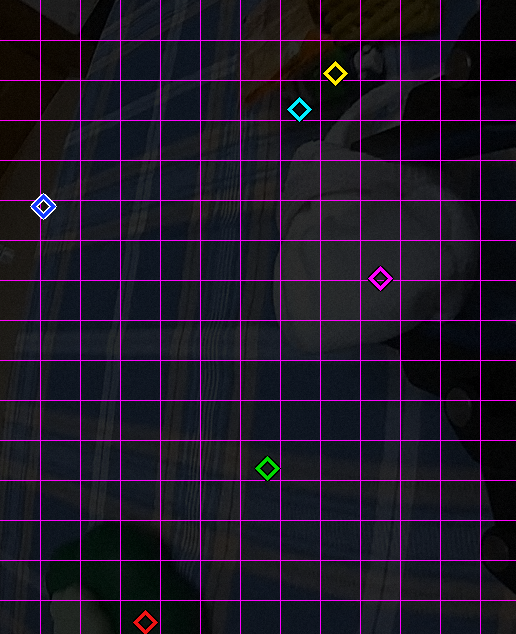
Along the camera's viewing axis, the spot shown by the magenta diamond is 0.094 m out.
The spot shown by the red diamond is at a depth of 0.175 m.
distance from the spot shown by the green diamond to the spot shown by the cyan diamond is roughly 0.157 m
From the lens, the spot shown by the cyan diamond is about 0.217 m away.
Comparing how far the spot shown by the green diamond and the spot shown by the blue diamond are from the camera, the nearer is the spot shown by the green diamond.
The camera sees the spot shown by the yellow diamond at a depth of 0.189 m.
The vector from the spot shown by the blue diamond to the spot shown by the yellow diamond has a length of 1.540 m.
